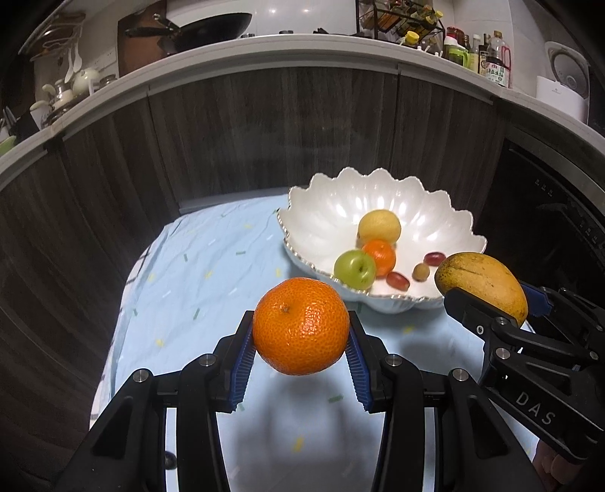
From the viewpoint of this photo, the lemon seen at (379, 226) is 287 millimetres away.
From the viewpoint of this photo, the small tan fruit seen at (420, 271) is 266 millimetres away.
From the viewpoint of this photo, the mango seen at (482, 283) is 108 millimetres away.
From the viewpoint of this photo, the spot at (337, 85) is 410 millimetres away.
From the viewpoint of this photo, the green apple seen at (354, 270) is 241 millimetres away.
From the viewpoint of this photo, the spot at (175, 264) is 316 millimetres away.
